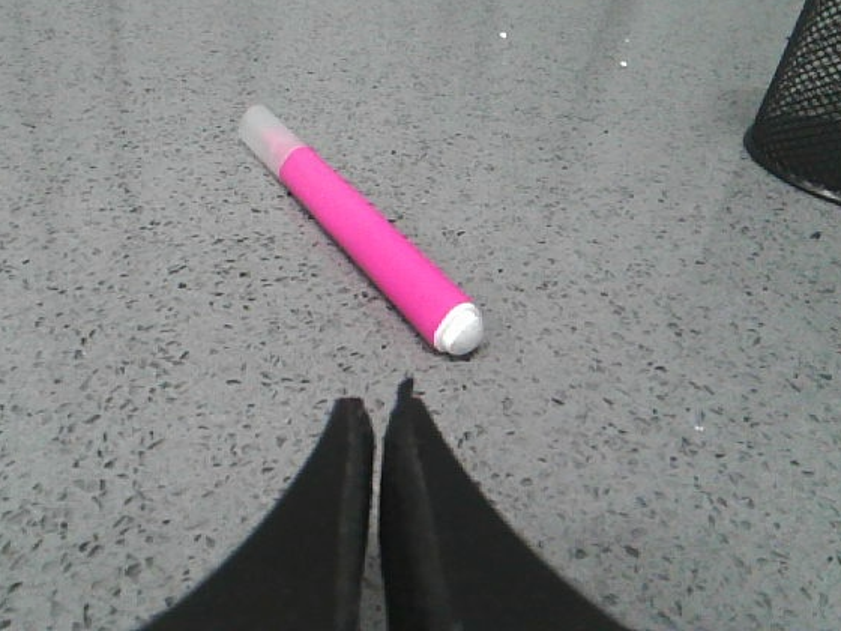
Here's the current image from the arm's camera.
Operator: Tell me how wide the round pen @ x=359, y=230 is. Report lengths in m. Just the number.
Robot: 0.016
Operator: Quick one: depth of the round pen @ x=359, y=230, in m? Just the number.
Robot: 0.221
